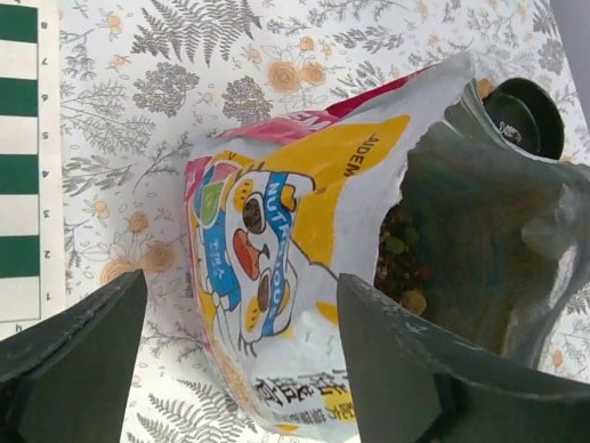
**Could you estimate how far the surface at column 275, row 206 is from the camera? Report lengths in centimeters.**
about 27.6 cm

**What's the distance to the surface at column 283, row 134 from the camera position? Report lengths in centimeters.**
about 33.0 cm

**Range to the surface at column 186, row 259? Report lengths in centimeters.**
about 47.7 cm

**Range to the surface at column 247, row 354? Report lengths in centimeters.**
about 31.0 cm

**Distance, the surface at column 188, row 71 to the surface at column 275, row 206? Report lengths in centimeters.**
about 29.8 cm

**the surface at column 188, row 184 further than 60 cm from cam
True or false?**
false

